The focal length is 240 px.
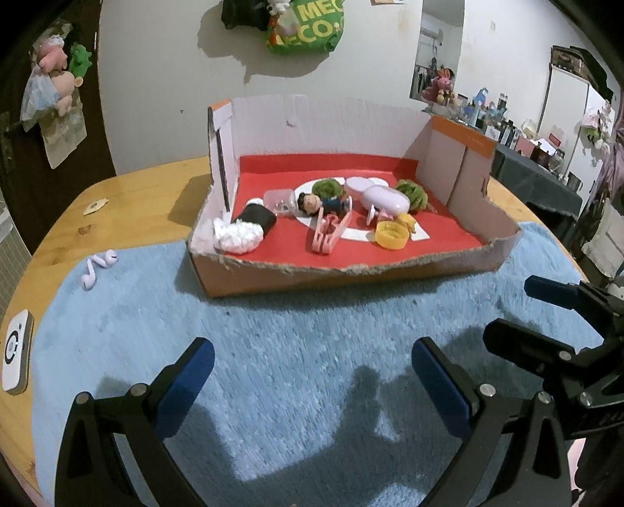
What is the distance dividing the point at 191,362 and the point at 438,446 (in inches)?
5.46

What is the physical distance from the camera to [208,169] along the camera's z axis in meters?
0.335

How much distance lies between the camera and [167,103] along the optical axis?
2.801 feet

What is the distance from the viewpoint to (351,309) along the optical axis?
16.2 cm

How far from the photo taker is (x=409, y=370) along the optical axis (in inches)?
5.19

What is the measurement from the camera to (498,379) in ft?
0.397

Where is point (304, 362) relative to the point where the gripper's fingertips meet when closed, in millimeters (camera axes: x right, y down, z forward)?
(-5, 20, 5)

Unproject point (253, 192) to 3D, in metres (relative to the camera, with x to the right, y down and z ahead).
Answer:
(-0.070, -0.092, 0.265)

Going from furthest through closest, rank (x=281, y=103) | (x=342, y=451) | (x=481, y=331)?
(x=281, y=103) → (x=481, y=331) → (x=342, y=451)

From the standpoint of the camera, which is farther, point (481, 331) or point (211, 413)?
point (481, 331)

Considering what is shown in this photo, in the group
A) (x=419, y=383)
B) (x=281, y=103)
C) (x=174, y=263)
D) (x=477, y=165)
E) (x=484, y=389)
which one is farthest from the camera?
(x=281, y=103)

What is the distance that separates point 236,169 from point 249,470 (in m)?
0.314

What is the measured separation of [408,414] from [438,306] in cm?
8.8

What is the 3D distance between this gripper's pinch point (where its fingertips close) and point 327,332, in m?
0.022

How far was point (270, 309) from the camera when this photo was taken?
15.9 centimetres

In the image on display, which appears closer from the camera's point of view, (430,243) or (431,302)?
(431,302)

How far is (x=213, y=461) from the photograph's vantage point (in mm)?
88

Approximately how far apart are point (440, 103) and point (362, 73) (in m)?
0.466

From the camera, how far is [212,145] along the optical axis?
170 millimetres

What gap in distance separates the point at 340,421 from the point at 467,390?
73 mm

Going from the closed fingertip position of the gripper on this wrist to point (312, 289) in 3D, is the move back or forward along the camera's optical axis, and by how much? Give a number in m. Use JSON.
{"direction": "forward", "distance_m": 0.035}

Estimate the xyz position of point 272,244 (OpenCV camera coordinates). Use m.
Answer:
(-0.034, -0.022, 0.197)

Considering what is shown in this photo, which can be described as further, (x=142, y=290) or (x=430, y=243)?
(x=430, y=243)

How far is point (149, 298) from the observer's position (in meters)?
0.154

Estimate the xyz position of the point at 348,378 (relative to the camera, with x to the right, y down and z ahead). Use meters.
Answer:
(0.021, 0.063, 0.129)

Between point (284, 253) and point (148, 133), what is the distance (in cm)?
139.2

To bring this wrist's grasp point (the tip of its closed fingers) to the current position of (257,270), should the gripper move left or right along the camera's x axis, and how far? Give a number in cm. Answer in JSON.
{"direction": "left", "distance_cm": 3.0}
